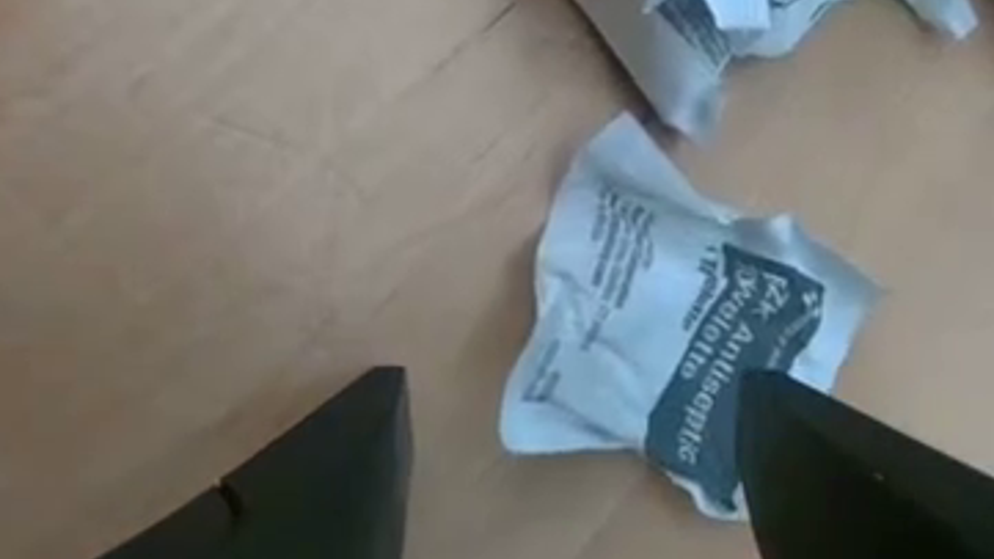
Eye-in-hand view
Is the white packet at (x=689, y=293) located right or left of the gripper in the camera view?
Right.
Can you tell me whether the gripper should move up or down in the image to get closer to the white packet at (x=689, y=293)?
Up.
